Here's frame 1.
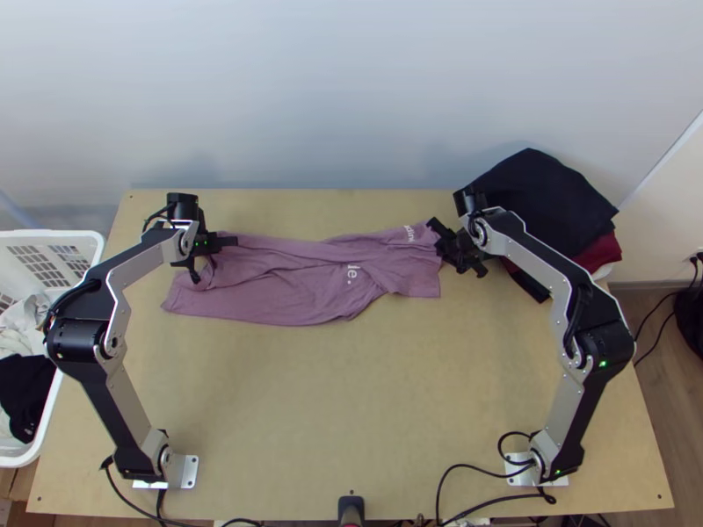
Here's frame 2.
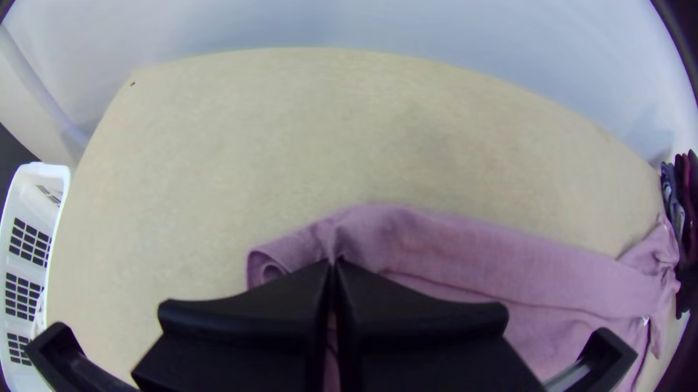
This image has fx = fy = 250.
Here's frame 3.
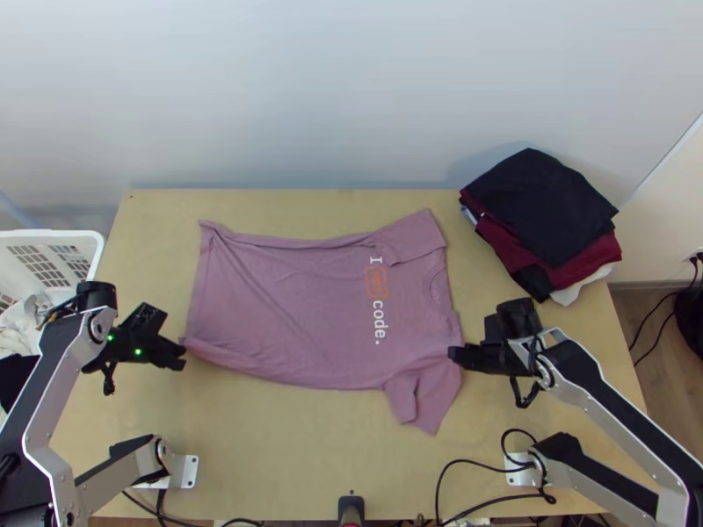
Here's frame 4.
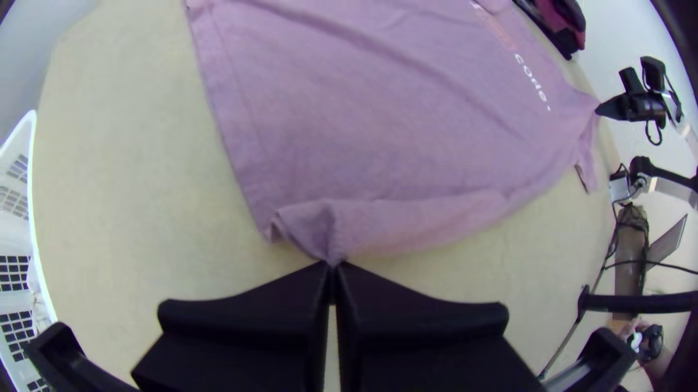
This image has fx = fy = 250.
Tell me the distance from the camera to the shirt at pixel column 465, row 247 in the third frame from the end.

11.5 cm

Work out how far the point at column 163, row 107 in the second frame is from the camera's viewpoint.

17.1 cm

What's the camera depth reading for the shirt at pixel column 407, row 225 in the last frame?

17.3 cm

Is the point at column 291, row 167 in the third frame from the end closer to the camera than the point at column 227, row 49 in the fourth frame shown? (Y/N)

Y

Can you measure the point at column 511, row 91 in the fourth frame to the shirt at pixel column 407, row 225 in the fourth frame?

25.1 cm

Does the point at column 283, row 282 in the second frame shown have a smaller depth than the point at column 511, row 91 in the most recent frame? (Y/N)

Y

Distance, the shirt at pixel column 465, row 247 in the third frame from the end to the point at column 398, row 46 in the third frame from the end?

21.4 cm

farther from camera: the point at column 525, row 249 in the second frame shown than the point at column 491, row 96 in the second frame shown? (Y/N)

N

